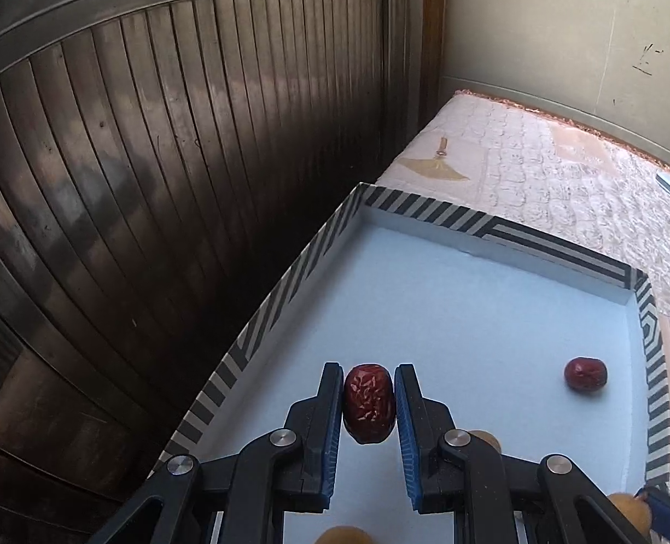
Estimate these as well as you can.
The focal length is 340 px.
Checking the striped tray @ (284, 294) against the wrinkled red date @ (368, 403), the farther from the camera turns out to be the striped tray.
The z-distance from the camera to the spot at (238, 490) is 2.3 inches.
The camera is separated from the spot at (80, 282) by 7.0 inches.
The range from the camera to the spot at (426, 411) is 3.4 inches.
The vector from the spot at (238, 490) to the spot at (80, 282) has a length of 7.6 inches.
In this image, the depth of the spot at (561, 280) is roughly 7.9 inches.
The distance of the spot at (280, 330) from the striped tray @ (284, 294) is about 0.8 inches.
